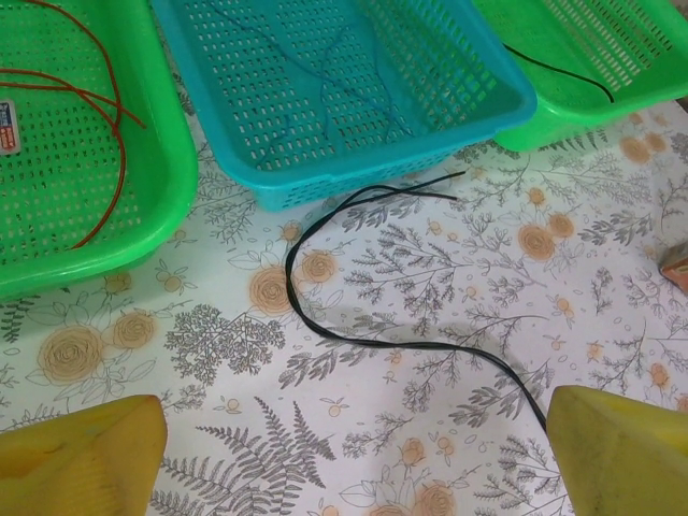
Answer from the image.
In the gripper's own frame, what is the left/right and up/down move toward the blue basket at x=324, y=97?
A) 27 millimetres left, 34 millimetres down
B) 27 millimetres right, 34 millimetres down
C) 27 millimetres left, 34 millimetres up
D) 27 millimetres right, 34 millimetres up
C
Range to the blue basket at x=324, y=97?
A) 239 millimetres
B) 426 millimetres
B
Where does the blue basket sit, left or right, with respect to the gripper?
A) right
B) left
B
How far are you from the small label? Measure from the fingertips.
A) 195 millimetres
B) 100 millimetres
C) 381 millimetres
C
